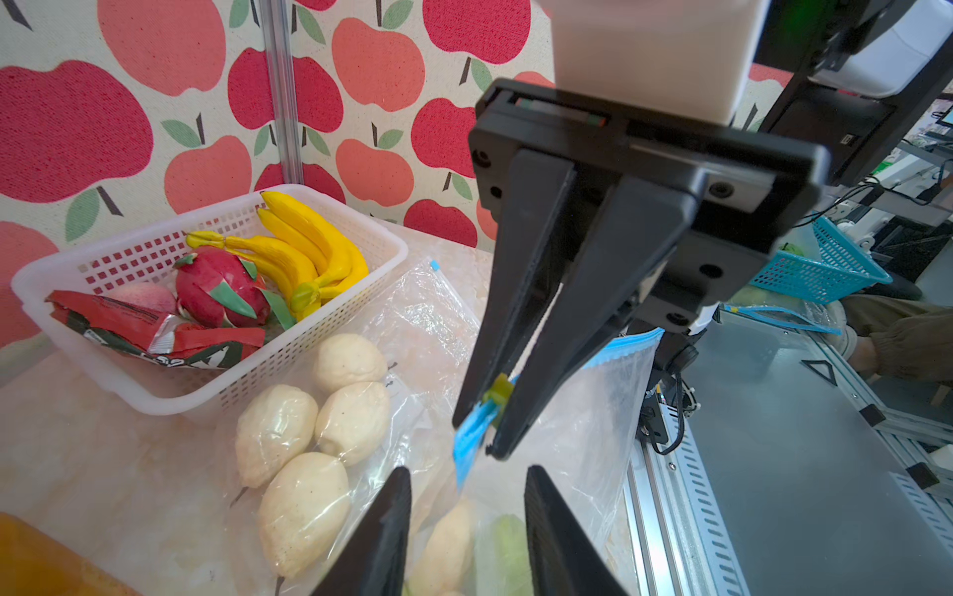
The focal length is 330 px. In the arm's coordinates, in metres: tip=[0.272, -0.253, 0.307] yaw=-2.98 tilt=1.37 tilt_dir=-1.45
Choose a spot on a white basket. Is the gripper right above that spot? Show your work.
White basket: at (288, 355)
Spot straight below the gripper: below the picture
Offset right in the picture ~ -0.166 m
Offset up in the picture ~ 0.206 m
Picture right, in the arm's axes = (cos(yaw), sin(yaw)) = (cos(-2.98), sin(-2.98)) = (-0.987, -0.161)
Picture up, in the arm's axes = (-sin(yaw), cos(yaw)) = (0.161, -0.987)
Move = offset right * picture right + offset up * picture up = -0.166 * (-0.987, -0.161) + 0.206 * (0.161, -0.987) = (0.197, -0.177) m
Target = tip + move = (0.272, -0.253) + (0.197, -0.177) = (0.469, -0.430) m
Distance to move = sqrt(0.197**2 + (-0.177)**2) = 0.265 m
Lined up (within 0.02 m)? 0.265 >= 0.02, so no
